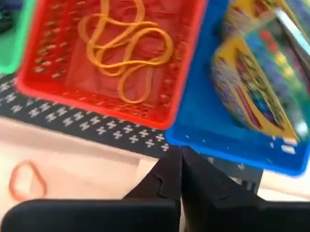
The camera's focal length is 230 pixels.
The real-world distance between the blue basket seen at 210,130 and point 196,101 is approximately three centimetres.
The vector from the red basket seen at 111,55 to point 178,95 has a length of eight centimetres.
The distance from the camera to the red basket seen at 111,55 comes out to twenty-one centimetres.
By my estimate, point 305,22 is twelve centimetres from the camera.
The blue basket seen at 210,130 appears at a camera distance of twenty-three centimetres.
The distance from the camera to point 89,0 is twenty-one centimetres.
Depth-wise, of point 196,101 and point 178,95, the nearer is point 178,95.
